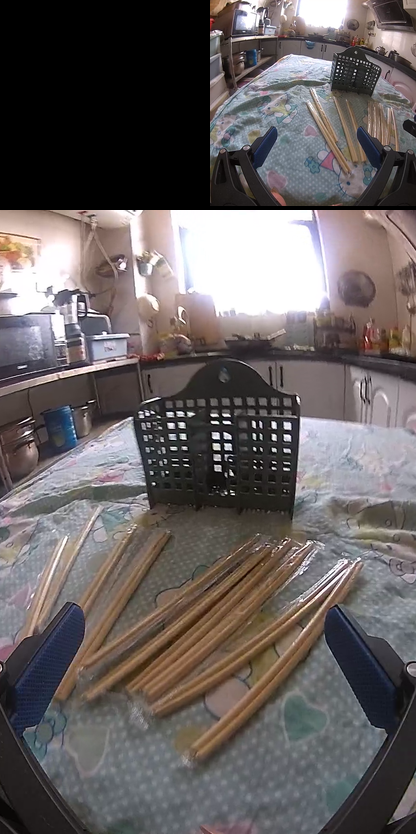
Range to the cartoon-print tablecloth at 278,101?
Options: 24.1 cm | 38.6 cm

24.1 cm

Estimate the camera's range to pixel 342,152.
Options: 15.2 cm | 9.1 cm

15.2 cm

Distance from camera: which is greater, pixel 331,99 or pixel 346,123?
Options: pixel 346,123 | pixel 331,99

pixel 331,99

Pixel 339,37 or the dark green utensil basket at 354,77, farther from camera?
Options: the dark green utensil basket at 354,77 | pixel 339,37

pixel 339,37

